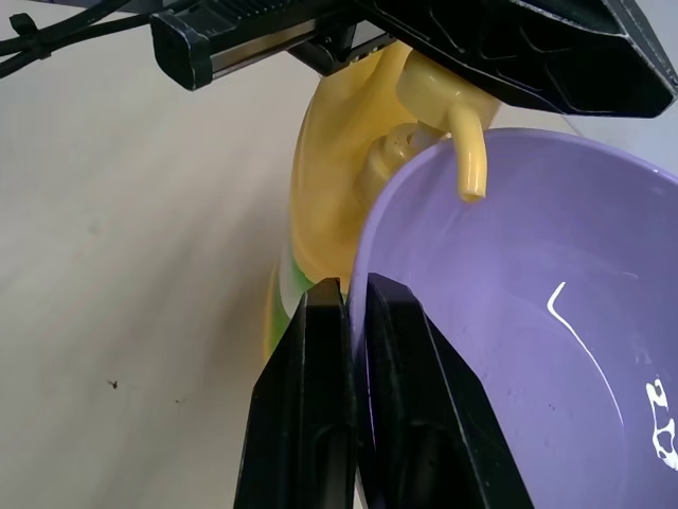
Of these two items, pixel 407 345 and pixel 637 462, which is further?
pixel 637 462

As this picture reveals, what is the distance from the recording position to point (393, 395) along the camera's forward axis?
0.063 meters

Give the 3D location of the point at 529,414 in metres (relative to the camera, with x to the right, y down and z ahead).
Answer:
(0.060, 0.049, 0.127)

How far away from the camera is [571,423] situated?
0.129 meters

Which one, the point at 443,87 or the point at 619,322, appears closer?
the point at 443,87

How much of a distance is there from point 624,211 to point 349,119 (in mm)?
93

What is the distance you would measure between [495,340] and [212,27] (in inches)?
4.57

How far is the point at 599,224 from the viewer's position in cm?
13.3

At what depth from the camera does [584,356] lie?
0.450 feet

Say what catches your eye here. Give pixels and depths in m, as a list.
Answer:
- lavender bowl (550, 318): 0.139 m

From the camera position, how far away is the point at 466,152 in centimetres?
8.8

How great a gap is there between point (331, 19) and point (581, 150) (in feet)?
0.262

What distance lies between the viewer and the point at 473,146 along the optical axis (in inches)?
3.44

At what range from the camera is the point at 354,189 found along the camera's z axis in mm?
141

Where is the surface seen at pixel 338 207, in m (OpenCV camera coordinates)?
(0.002, -0.016, 0.145)

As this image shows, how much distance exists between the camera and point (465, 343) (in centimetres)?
13.1

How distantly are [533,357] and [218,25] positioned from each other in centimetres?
12.7
